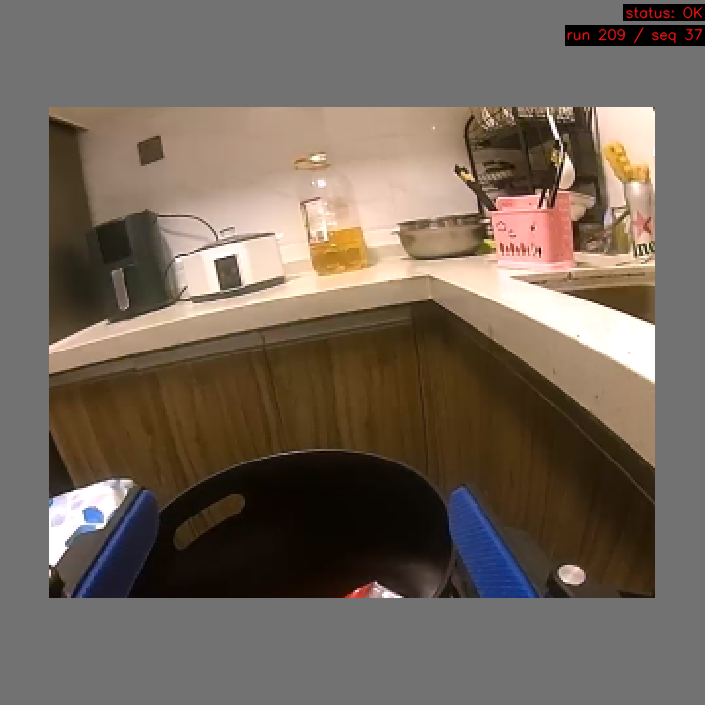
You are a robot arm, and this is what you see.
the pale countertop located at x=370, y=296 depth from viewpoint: 751 millimetres
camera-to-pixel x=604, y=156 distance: 697 millimetres
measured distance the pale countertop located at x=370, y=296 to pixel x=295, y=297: 139 millimetres
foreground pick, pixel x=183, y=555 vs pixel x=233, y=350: pixel x=183, y=555
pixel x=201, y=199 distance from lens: 1196 millimetres
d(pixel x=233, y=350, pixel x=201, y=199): 697 millimetres
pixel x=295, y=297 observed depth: 746 millimetres
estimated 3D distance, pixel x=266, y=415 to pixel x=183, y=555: 536 millimetres
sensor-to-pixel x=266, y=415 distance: 819 millimetres
